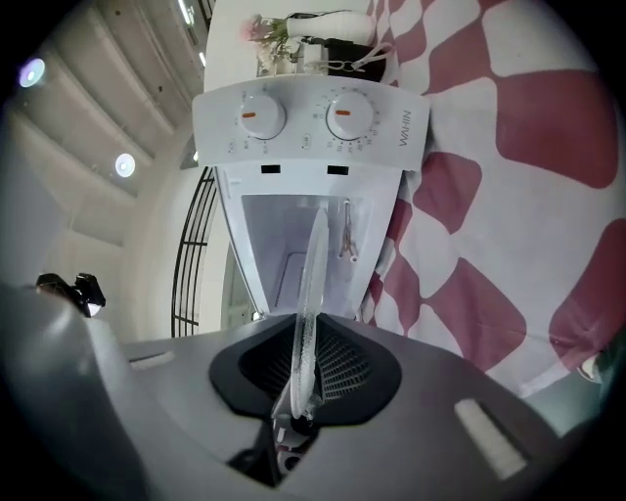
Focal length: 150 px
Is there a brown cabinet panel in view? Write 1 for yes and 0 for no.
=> 0
Check whether the distance from the camera to pixel (x=250, y=159) exceeds 3 inches. Write 1 for yes and 0 for no.
=> 1
From pixel (x=212, y=129), how far is the dial panel at (x=313, y=116)? Round it.
=> 4 inches
Please report the distance between the lens and pixel (x=250, y=171). Round it.
=> 6 inches
